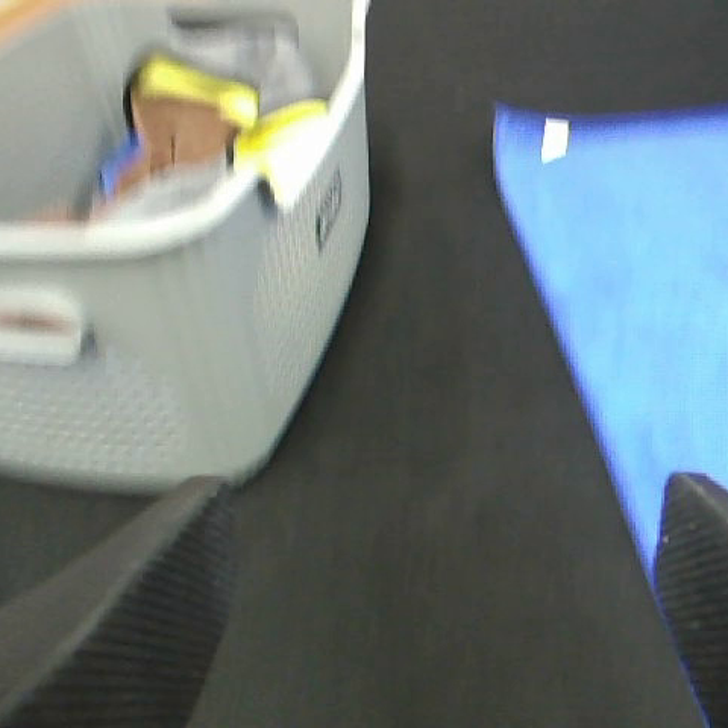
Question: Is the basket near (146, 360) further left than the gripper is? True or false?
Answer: True.

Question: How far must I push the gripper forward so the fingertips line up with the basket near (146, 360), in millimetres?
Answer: About 247 millimetres.

